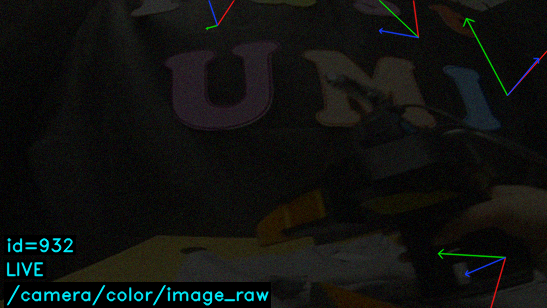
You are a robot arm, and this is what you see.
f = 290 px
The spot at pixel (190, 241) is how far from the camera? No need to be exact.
59 centimetres
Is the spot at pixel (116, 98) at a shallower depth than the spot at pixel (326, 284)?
nope
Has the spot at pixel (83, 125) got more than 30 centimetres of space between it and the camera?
yep
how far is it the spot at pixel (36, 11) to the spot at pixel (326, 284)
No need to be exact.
91 centimetres
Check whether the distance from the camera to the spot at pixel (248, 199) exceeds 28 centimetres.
yep
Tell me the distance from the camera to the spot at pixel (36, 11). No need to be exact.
47 centimetres
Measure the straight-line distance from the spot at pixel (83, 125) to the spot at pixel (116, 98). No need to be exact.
12 centimetres
